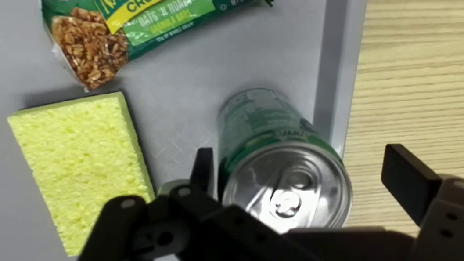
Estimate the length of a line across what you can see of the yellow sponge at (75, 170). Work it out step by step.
Actual size ≈ 7.3 cm
Opposite edges: (38, 187), (138, 143)
Size in pixels = √((138 - 38)² + (187 - 143)²) = 109 px
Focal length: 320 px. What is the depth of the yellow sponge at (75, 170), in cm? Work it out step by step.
Distance from the camera = focal length × actual size / size in pixels = 320 × 7.3 / 109 = 21.4 cm
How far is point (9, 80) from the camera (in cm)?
20.9
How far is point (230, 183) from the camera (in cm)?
12.8
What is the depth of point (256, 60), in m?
0.215
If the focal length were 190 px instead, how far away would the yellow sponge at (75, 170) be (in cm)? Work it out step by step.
Distance from the camera = focal length × actual size / size in pixels = 190 × 7.3 / 109 = 12.7 cm
